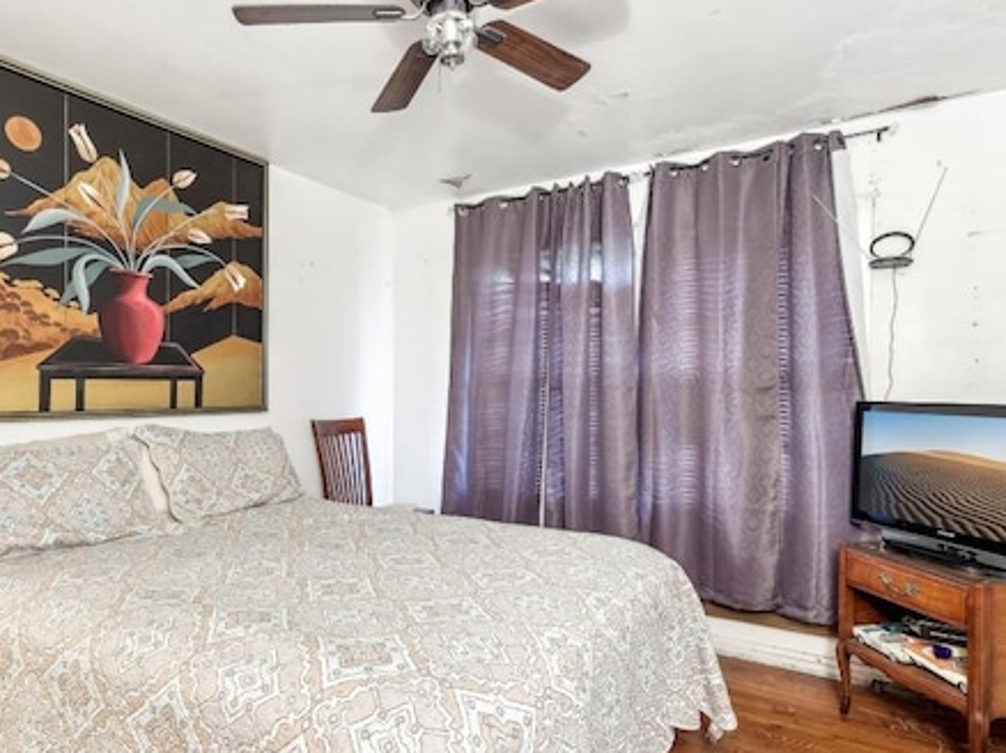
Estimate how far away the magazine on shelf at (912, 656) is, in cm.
218.8
